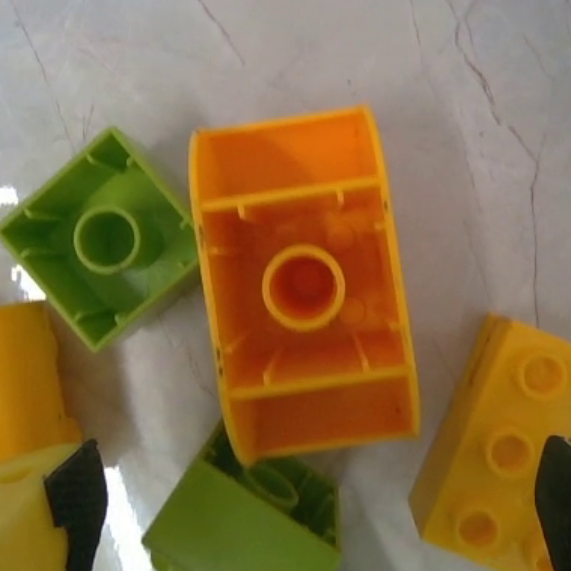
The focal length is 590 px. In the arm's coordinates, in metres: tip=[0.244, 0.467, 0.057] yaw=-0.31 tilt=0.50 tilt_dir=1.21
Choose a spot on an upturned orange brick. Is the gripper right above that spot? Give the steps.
Upturned orange brick: pixel (303, 287)
Where the gripper would land: (317, 441)
Offset right in the picture ~ -0.002 m
Offset up in the picture ~ 0.030 m
Picture right, in the arm's axes = (cos(yaw), sin(yaw)) = (cos(-0.31), sin(-0.31)) = (0.952, -0.305)
Picture up, in the arm's axes = (-sin(yaw), cos(yaw)) = (0.305, 0.952)
Move = offset right * picture right + offset up * picture up = -0.002 * (0.952, -0.305) + 0.030 * (0.305, 0.952) = (0.007, 0.029) m
Goal = tip + move = (0.244, 0.467) + (0.007, 0.029) = (0.251, 0.496) m
Distance to move = sqrt(0.007**2 + 0.029**2) = 0.030 m
Lined up (within 0.02 m)? 0.030 >= 0.02, so no
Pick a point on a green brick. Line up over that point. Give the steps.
Green brick: pixel (246, 535)
Where the gripper would land: (317, 441)
Offset right in the picture ~ -0.013 m
Offset up in the picture ~ -0.015 m
Picture right, in the arm's axes = (cos(yaw), sin(yaw)) = (cos(-0.31), sin(-0.31)) = (0.952, -0.305)
Picture up, in the arm's axes = (-sin(yaw), cos(yaw)) = (0.305, 0.952)
Move = offset right * picture right + offset up * picture up = -0.013 * (0.952, -0.305) + (-0.015) * (0.305, 0.952) = (-0.017, -0.010) m
Goal = tip + move = (0.244, 0.467) + (-0.017, -0.010) = (0.227, 0.457) m
Distance to move = sqrt((-0.017)**2 + (-0.010)**2) = 0.01972 m
Already lined up (within 0.02 m)? 0.01972 < 0.02, so yes
